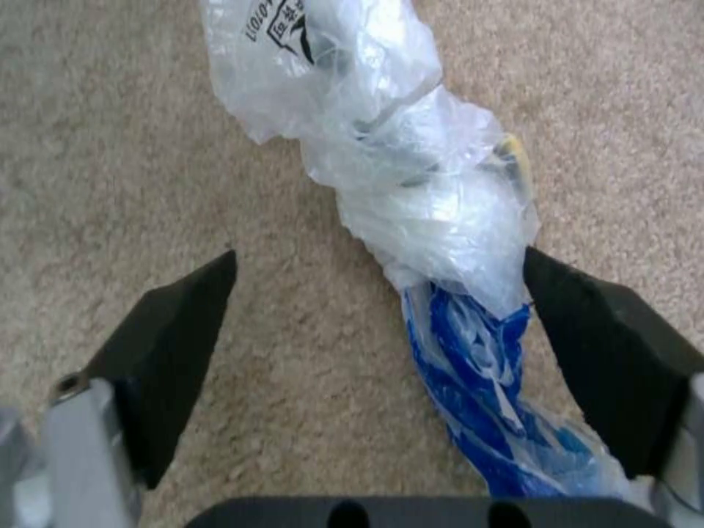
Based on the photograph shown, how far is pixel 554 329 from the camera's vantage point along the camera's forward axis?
4.14 inches

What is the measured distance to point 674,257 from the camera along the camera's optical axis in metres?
0.158

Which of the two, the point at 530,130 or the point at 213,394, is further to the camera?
the point at 530,130

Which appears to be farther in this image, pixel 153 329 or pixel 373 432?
pixel 373 432

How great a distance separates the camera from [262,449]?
0.366ft

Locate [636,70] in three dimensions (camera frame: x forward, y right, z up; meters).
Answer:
(0.197, 0.159, 0.081)

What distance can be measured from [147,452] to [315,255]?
2.98 inches

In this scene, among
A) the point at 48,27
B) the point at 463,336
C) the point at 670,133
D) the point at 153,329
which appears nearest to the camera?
the point at 153,329

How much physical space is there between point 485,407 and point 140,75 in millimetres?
166

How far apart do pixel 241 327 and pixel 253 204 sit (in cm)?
3.7

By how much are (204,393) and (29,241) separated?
0.242ft

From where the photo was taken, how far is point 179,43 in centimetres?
15.8

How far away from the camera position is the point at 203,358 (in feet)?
0.320

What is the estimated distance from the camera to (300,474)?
0.364ft

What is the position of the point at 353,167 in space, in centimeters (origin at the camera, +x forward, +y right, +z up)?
(11.6, 0.1, 2.3)

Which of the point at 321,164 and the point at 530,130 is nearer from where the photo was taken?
the point at 321,164

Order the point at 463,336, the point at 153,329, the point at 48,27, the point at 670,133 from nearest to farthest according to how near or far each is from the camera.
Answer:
the point at 153,329, the point at 463,336, the point at 48,27, the point at 670,133

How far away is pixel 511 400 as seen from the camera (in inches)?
4.36

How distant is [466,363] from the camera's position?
0.364 ft

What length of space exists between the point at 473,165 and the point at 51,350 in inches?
5.59

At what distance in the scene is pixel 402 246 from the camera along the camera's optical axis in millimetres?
114

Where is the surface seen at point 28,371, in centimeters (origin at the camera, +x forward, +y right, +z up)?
(11.0, -10.0, -2.5)

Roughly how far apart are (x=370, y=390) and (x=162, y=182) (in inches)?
3.85
